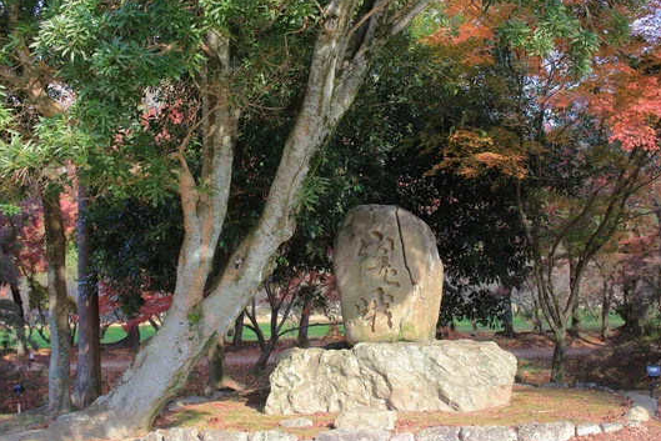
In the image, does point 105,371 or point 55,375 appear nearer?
point 55,375

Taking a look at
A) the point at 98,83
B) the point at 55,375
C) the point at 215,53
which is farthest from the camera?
the point at 55,375

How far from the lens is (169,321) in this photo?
8286 mm

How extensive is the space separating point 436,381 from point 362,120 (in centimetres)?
457

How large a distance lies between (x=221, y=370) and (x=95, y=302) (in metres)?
2.79

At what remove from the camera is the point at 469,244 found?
41.7 ft

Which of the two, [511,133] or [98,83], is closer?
[98,83]

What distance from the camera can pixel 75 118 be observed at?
22.1ft

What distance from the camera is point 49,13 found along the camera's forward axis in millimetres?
6986

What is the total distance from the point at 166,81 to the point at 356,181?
3179 mm

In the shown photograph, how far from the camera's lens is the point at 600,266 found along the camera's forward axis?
766 inches

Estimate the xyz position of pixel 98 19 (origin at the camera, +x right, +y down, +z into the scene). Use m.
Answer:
(-2.07, -1.80, 6.42)

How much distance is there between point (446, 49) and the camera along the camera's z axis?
11689mm

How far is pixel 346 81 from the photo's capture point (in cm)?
866

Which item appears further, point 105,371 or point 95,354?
point 105,371

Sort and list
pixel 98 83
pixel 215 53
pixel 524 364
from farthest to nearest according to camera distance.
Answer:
pixel 524 364, pixel 215 53, pixel 98 83

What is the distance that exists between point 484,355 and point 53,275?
656 centimetres

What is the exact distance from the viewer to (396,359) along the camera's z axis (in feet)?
29.4

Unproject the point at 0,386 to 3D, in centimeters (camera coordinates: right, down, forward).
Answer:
(-666, 336, 1445)

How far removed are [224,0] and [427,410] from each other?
531cm

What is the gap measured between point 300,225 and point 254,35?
9.83 ft

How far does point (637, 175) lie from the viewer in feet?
41.9

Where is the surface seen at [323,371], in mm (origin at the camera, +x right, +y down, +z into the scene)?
(-96, 1933, 9188)
